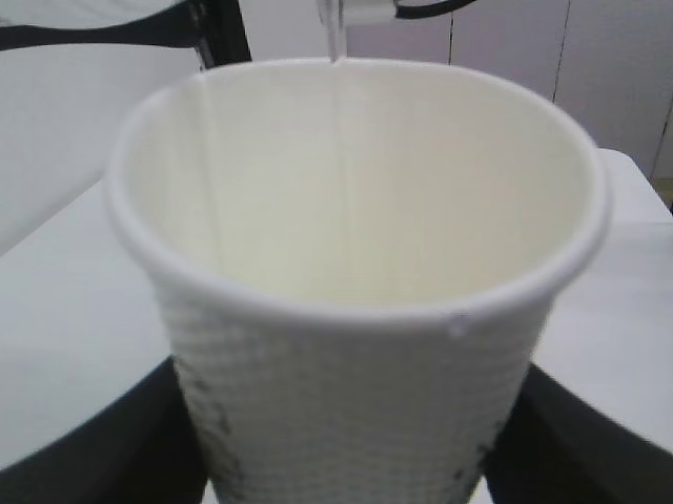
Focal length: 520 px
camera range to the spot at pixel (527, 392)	0.090 m
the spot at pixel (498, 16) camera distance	1.813 m
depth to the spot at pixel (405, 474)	0.077 m
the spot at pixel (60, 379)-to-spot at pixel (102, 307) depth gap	0.064 m
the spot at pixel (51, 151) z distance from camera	0.543 m
